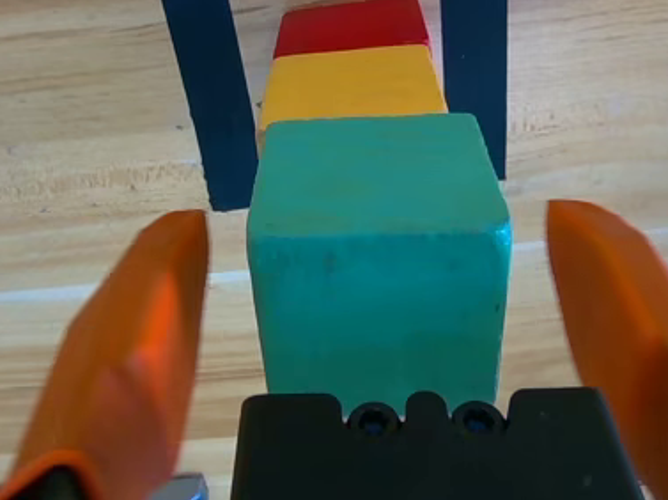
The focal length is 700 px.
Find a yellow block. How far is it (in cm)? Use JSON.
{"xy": [385, 80], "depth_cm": 15.5}
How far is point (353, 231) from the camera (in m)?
0.104
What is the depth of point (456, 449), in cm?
7.2
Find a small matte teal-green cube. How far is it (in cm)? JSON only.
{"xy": [378, 227], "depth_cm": 10.5}
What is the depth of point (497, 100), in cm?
22.3
